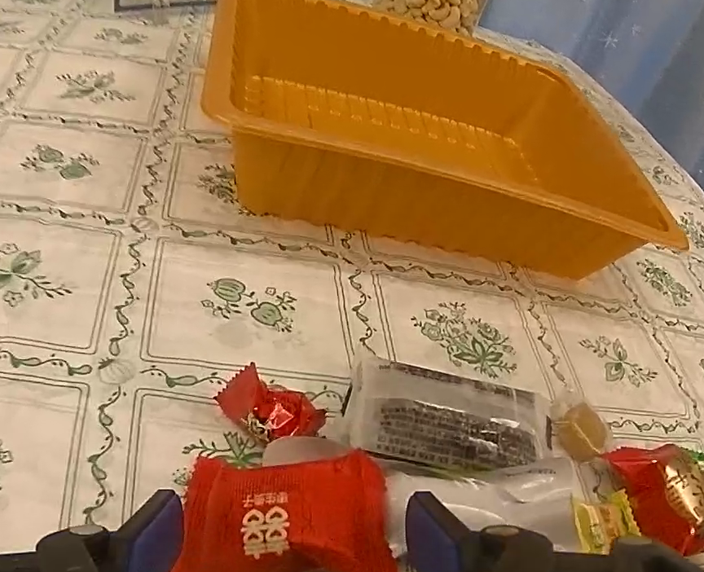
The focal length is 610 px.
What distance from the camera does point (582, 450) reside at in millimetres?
243

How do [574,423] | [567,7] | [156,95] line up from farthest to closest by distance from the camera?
1. [567,7]
2. [156,95]
3. [574,423]

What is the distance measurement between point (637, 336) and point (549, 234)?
0.092 m

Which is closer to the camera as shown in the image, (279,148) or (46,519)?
(46,519)

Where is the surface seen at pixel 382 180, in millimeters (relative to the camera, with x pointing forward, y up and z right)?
(273, 48, 14)

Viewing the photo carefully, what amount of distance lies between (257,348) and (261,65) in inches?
9.69

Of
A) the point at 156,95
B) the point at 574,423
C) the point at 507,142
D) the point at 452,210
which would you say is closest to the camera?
the point at 574,423

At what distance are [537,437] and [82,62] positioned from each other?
35.2cm

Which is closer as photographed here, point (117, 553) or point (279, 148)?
point (117, 553)

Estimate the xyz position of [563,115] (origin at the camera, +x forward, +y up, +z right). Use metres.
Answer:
(0.423, 0.129, 0.158)

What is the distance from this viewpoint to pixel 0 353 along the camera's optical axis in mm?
190

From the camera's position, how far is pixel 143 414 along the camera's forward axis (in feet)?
0.636

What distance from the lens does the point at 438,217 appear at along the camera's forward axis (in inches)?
11.77

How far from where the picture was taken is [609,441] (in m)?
0.251

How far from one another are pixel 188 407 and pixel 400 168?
13.6cm

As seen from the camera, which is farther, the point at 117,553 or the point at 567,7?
the point at 567,7

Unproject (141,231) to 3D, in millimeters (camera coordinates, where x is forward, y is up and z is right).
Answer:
(260, 26, -94)

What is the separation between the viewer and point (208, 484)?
0.154 metres

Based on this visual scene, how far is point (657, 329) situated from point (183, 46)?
37.9cm

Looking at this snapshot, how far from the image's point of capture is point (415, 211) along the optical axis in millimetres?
293

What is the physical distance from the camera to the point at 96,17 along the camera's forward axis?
1.370 ft

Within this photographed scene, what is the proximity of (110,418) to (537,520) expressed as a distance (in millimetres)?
149

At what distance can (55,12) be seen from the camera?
1.346ft
